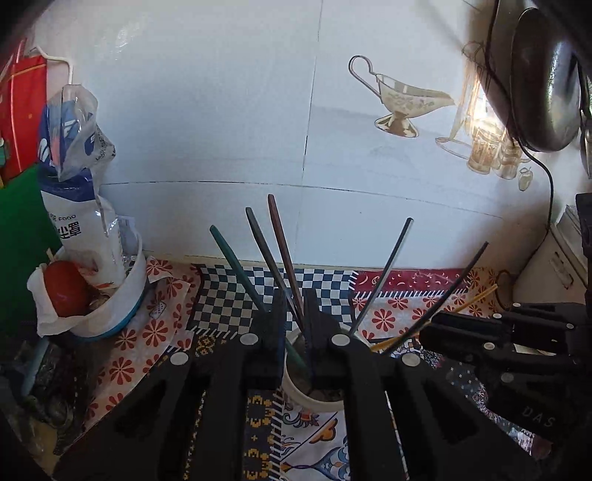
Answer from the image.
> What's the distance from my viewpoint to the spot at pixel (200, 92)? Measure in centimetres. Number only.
18.8
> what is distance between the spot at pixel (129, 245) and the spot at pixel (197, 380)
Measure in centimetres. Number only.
28.7
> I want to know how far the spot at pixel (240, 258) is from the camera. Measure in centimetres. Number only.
33.8
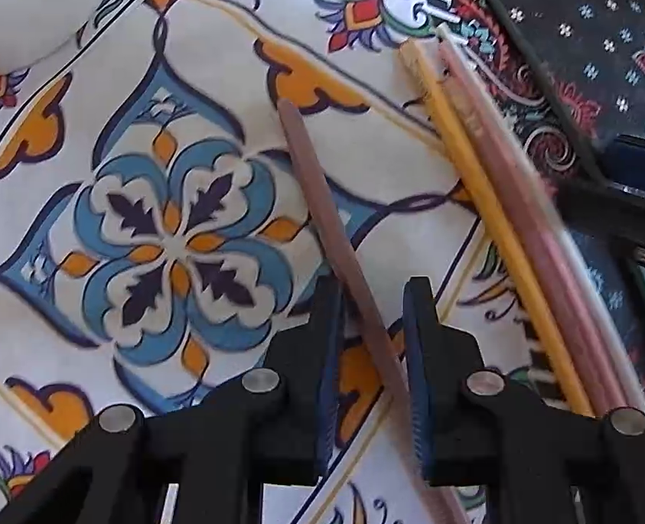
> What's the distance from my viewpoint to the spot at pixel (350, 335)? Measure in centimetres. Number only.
13.2
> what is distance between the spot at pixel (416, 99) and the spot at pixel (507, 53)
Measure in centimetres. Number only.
4.4
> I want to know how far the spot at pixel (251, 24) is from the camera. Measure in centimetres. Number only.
14.2
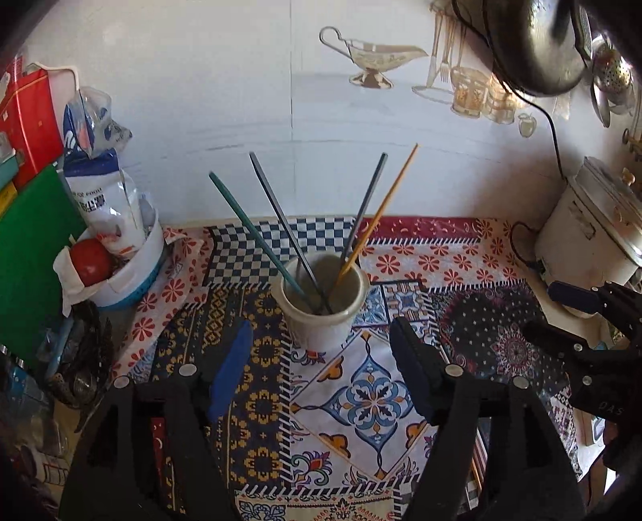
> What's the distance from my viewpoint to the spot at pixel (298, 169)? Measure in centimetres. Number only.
33.6
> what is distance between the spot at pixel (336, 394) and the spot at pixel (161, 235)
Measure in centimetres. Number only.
33.2
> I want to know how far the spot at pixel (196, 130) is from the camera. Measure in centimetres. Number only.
27.3
